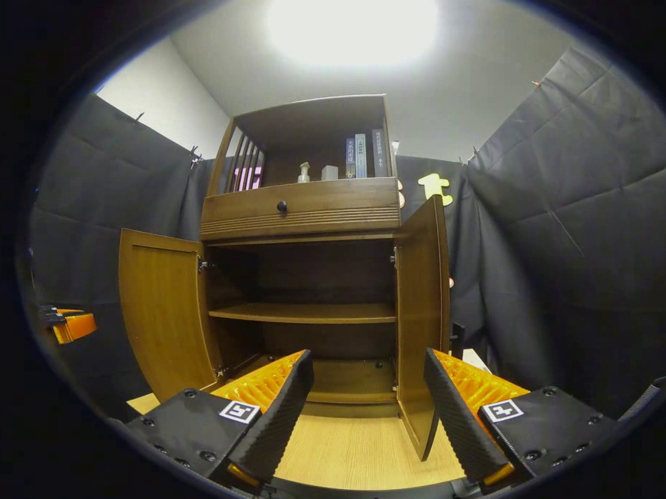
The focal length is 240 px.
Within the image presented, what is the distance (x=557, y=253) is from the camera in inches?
19.14

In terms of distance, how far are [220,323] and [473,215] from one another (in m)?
1.362

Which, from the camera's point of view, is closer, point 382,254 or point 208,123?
point 382,254

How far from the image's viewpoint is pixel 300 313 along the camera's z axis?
60.1 centimetres

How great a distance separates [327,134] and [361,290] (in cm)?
71.7

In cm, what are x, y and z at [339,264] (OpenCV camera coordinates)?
(2.4, 6.3, 84.6)

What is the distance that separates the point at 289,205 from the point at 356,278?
16.25 inches

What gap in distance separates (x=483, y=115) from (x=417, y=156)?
0.789 meters

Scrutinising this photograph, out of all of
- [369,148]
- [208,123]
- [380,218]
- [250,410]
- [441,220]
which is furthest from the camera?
[208,123]

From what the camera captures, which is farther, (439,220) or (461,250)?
(461,250)

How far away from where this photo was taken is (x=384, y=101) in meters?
0.601

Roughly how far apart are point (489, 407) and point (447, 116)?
1.994 meters

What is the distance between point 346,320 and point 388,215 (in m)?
0.297

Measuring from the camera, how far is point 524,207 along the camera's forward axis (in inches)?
26.17

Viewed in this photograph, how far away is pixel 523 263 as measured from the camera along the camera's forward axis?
0.705m

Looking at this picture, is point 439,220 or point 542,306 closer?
point 439,220

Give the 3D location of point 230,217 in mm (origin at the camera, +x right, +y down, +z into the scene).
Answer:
(-283, -100, 583)

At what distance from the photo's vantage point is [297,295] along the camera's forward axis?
865mm

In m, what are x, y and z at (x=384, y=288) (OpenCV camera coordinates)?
(0.184, 0.160, 0.808)

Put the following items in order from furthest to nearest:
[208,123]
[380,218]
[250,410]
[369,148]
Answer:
[208,123] > [369,148] > [380,218] > [250,410]

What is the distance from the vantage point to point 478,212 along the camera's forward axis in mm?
1105

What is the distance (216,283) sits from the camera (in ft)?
2.097

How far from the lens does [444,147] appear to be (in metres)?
1.397
